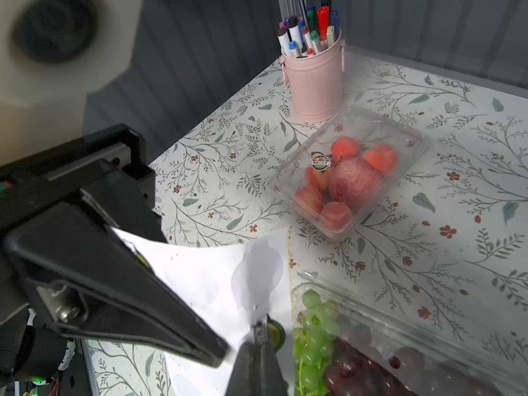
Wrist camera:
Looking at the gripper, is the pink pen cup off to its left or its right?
right

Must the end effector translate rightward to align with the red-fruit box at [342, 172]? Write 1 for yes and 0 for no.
1

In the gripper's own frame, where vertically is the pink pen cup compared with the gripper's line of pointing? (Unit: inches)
4.0 up

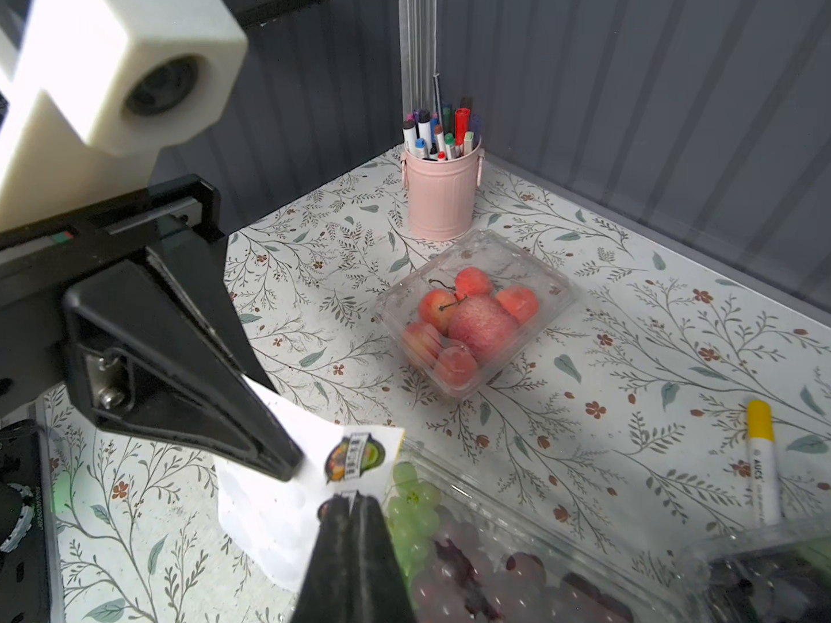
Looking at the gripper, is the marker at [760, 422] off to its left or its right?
right

